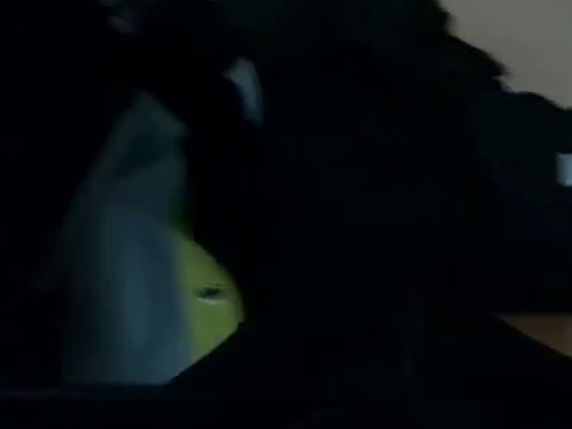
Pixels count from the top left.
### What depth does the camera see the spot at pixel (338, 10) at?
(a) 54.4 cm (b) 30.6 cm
b

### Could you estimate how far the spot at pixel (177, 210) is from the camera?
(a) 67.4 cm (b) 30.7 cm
b

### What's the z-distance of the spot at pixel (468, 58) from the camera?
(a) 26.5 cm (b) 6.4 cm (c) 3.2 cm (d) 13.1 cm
a

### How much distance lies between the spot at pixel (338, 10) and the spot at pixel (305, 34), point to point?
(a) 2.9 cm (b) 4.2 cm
a

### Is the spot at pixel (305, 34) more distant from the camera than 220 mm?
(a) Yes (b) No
a

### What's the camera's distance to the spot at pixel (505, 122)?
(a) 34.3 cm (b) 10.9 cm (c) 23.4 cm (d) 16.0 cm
c

